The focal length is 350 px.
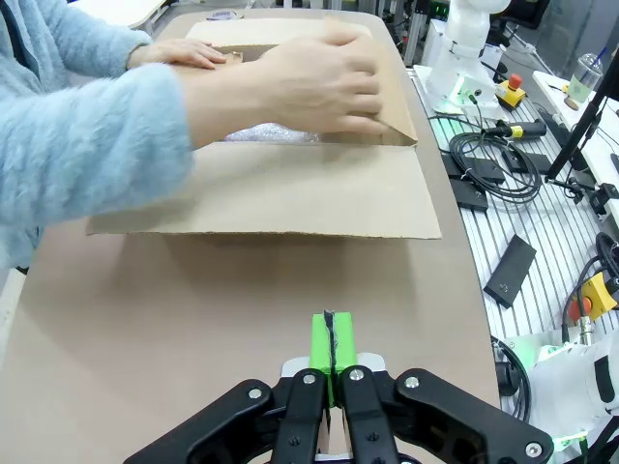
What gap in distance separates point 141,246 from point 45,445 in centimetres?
27.7

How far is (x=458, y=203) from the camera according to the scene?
2.137 ft

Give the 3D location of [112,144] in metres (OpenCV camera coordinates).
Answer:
(-0.141, -0.067, 0.221)

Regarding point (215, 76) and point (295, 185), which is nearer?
point (215, 76)

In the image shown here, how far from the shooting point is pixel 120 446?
276 millimetres

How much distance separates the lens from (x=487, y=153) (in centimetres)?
75.2

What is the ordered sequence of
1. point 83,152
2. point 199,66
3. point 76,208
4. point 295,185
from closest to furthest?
point 83,152, point 76,208, point 295,185, point 199,66

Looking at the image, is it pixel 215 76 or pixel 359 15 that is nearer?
pixel 215 76

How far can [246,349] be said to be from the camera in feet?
1.136

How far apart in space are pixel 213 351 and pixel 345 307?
15.0 centimetres

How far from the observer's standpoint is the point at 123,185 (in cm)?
23.5

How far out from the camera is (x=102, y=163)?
223 mm

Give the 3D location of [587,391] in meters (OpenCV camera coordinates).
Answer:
(0.352, 0.194, 0.305)

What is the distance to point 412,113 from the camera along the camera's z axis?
57.7 cm

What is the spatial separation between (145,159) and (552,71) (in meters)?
4.358

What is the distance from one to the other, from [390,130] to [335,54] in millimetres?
136

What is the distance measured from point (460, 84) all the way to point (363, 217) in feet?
2.318

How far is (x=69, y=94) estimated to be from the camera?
216mm

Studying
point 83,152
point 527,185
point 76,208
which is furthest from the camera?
point 527,185

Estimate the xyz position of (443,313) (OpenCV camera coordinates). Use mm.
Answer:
(156, 89, 376)

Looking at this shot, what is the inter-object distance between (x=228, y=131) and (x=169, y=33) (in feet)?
2.370

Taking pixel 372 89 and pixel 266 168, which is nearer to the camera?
pixel 372 89

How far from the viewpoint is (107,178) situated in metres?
0.228
